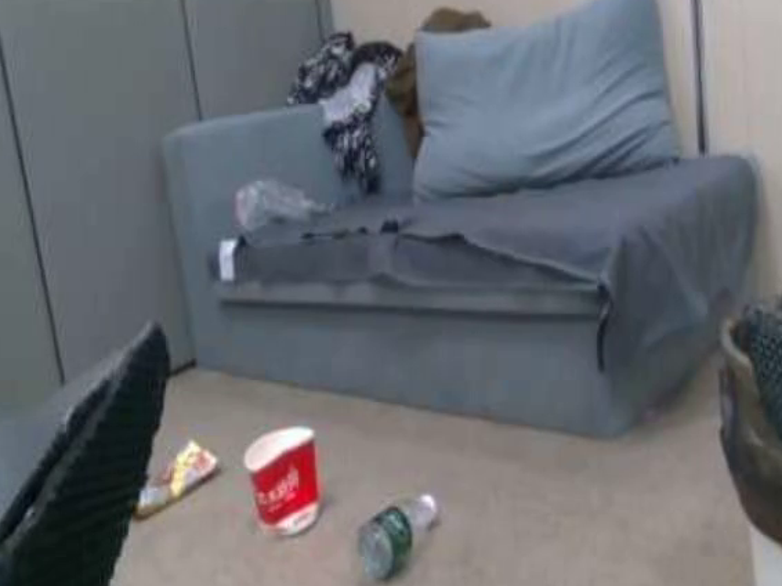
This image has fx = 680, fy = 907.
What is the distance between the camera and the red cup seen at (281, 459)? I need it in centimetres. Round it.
The depth is 101 cm.
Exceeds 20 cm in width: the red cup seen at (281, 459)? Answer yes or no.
No.
